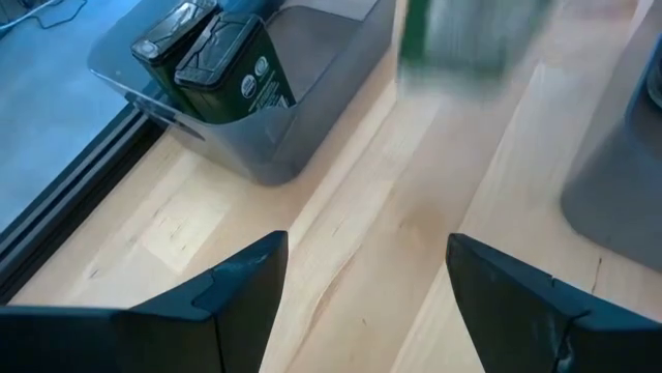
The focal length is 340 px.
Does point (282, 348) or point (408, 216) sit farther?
point (408, 216)

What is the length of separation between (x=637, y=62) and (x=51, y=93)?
2.244 metres

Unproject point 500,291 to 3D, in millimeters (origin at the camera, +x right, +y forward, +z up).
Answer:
(38, 77, -23)

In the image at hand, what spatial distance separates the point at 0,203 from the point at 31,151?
26.2cm

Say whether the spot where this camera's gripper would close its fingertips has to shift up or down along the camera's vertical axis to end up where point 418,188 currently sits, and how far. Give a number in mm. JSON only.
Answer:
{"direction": "up", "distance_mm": 20}

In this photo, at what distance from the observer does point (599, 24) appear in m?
0.260

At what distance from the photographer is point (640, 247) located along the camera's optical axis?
0.526 feet

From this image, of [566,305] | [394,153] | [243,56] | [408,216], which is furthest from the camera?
[394,153]

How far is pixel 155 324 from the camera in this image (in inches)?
1.65

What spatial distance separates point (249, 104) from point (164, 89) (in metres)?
0.051

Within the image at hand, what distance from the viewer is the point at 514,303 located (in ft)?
0.236

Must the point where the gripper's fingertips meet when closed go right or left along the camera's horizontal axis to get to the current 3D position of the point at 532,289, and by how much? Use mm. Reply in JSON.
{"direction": "right", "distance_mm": 30}

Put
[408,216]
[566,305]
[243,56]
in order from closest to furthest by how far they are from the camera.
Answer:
[566,305]
[243,56]
[408,216]

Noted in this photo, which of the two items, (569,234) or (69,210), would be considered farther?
(69,210)

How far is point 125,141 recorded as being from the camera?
25.5cm

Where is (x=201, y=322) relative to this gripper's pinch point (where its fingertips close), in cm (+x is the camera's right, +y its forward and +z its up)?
(-3.1, -5.6, -0.2)

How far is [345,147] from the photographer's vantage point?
24.3 centimetres

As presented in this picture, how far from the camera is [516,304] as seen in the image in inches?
2.80

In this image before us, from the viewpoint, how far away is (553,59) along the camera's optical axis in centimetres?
25.0

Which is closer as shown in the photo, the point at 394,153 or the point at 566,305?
the point at 566,305

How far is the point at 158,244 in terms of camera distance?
0.231m

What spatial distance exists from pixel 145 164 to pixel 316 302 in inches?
6.96

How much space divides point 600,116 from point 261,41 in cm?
22.7

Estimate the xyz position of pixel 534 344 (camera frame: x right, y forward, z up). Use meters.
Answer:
(0.040, 0.066, -0.031)

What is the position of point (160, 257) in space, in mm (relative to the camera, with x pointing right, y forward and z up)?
(-118, 226, -46)

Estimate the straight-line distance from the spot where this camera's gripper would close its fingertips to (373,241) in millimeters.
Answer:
101

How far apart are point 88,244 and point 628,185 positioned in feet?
1.041
